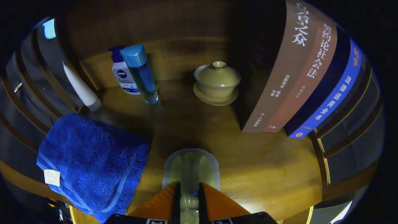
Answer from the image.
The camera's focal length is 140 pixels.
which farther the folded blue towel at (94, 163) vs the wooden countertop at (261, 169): the wooden countertop
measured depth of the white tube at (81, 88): 0.197 meters
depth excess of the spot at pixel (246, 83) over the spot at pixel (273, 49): 0.099 meters
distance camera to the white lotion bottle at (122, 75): 0.231 meters
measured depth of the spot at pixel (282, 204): 0.130 meters
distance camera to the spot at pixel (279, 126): 0.201 meters
